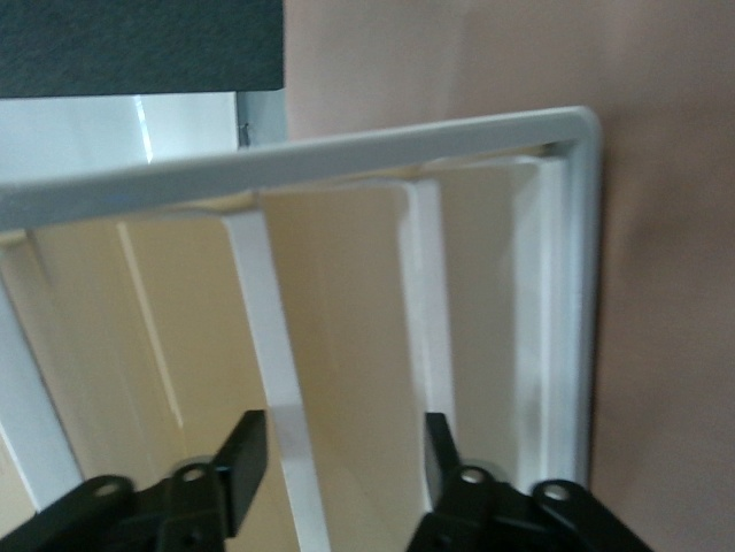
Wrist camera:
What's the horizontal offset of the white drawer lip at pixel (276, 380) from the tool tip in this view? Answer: 2.2 cm left
